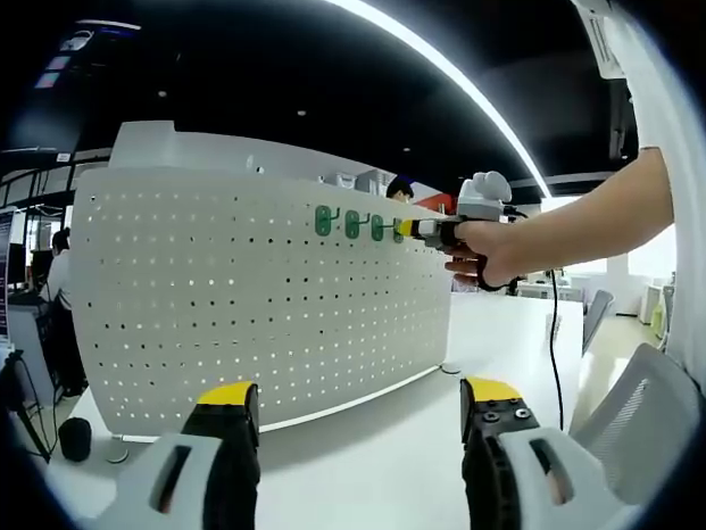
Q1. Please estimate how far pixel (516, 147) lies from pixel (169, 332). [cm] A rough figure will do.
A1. About 360cm.

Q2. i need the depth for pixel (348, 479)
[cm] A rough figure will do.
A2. Somewhere near 20cm.

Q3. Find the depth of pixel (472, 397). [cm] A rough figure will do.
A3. 8cm.

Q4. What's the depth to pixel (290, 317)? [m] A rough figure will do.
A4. Roughly 0.32m from the viewpoint.

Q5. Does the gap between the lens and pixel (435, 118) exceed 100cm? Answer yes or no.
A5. Yes

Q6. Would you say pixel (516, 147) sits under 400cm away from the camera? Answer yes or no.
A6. Yes

